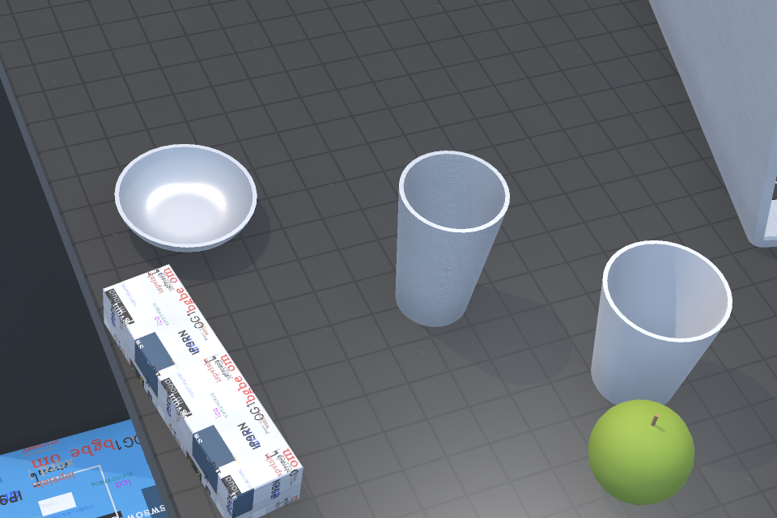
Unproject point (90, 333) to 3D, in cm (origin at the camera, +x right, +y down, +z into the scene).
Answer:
(-37.1, 9.3, 190.1)

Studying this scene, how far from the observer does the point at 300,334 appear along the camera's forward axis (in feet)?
3.44

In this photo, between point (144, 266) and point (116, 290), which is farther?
point (144, 266)

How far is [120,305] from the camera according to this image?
1.00 m

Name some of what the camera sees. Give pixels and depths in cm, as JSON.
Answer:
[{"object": "bowl", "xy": [185, 197], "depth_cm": 111.4}, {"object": "box", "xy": [201, 396], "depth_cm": 96.1}]

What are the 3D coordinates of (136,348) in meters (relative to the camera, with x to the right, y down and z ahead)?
(-0.163, 0.058, 0.988)

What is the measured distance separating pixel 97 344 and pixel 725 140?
3.268 feet

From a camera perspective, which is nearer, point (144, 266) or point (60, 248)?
point (144, 266)

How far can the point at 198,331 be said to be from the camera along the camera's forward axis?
99.4 cm

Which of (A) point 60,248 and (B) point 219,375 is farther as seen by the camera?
(A) point 60,248

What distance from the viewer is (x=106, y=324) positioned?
1032mm

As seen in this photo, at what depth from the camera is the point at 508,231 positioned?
1.14 metres

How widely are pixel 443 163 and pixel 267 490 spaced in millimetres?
252

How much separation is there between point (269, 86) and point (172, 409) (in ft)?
1.11

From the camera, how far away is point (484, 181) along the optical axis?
3.368 ft

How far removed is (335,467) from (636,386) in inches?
8.13

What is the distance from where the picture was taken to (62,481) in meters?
2.00

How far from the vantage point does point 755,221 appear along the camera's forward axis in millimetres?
1130
